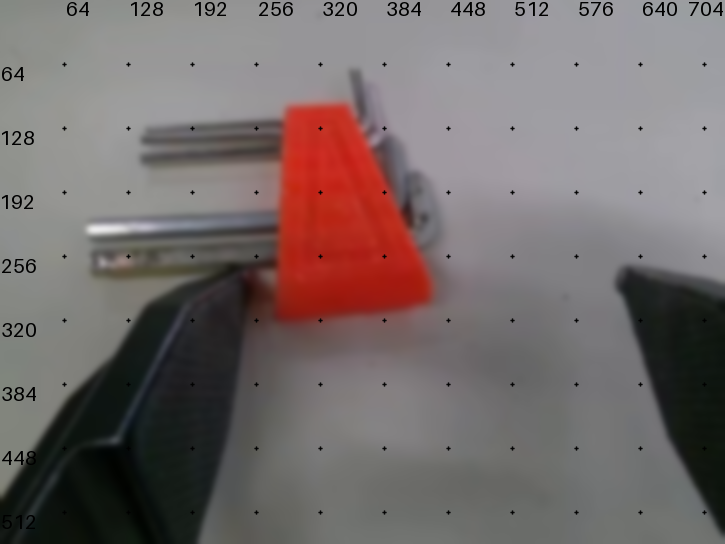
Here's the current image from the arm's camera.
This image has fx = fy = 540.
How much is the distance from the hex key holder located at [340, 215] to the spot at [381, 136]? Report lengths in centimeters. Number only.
3.3
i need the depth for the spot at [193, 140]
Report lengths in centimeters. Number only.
12.2
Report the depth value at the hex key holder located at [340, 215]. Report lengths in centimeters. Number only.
10.5
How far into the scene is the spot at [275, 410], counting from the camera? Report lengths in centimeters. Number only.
10.1
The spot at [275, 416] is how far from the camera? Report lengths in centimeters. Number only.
10.0
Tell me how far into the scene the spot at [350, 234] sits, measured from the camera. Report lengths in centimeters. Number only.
10.4
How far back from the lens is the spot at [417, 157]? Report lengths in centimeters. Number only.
13.0
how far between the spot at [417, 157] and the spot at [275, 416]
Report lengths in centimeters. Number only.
6.9
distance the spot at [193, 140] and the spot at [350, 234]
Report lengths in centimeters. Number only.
4.7
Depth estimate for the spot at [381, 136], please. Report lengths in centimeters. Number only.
12.9
